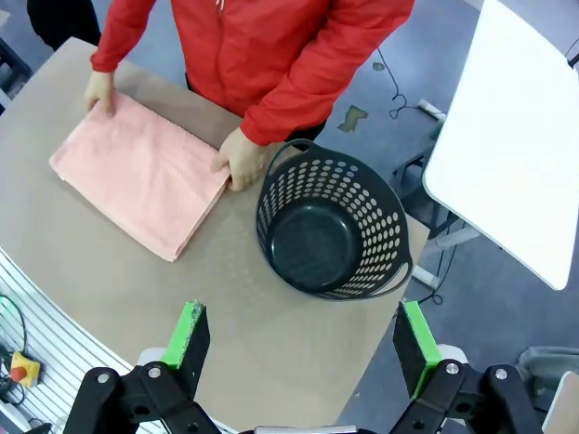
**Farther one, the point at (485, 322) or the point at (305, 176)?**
the point at (485, 322)

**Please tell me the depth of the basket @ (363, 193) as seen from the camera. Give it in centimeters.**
61.5 cm

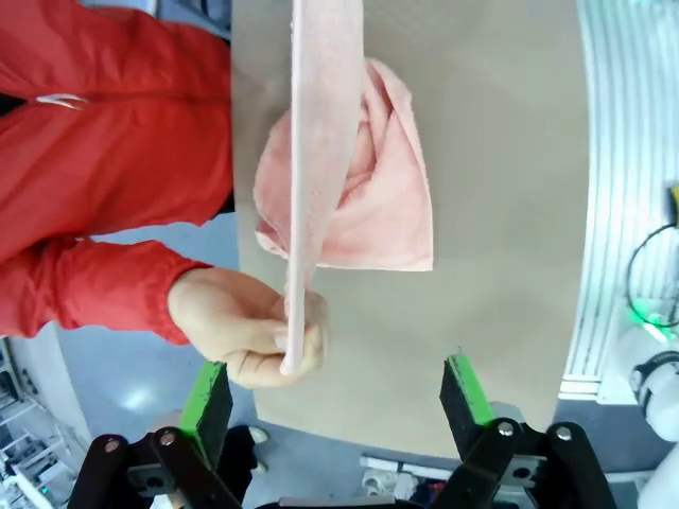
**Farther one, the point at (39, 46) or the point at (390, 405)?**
the point at (390, 405)

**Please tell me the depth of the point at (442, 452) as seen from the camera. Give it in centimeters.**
66.1 cm

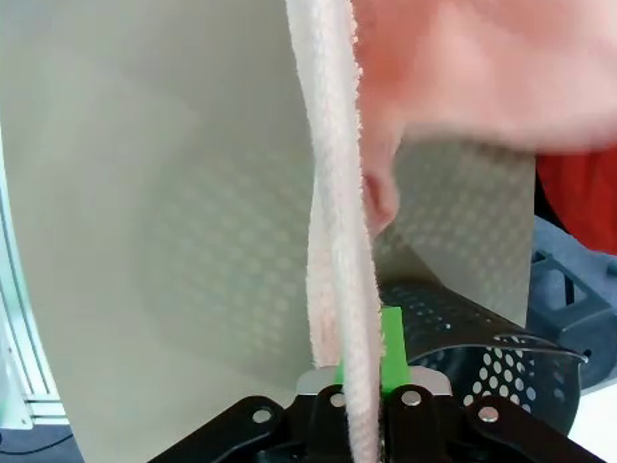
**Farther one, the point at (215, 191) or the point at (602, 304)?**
the point at (602, 304)

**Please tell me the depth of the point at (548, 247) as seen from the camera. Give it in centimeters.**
158.3 cm

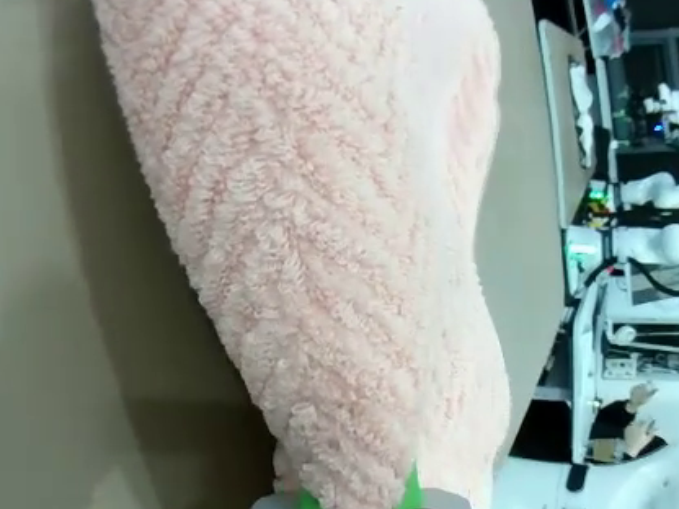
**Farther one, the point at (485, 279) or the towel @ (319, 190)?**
the point at (485, 279)

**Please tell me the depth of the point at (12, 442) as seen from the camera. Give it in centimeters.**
11.8 cm

